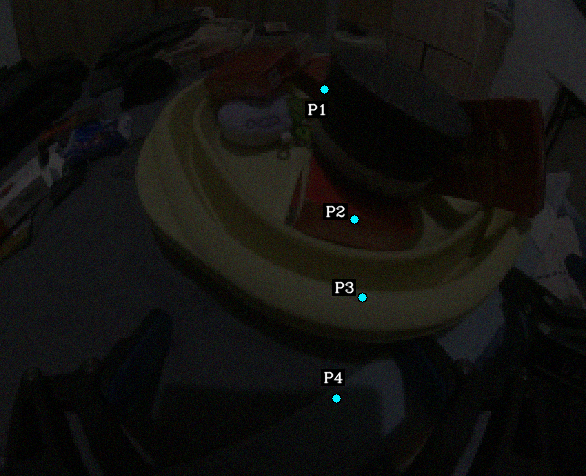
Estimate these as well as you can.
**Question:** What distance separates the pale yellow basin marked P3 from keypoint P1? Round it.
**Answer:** ~8 centimetres

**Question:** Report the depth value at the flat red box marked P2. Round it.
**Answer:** It's about 10 centimetres away.

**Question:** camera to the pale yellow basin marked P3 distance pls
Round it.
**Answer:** 7 centimetres.

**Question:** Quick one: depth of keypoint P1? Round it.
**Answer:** Roughly 9 centimetres.

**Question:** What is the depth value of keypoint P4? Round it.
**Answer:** It's roughly 9 centimetres from the lens.

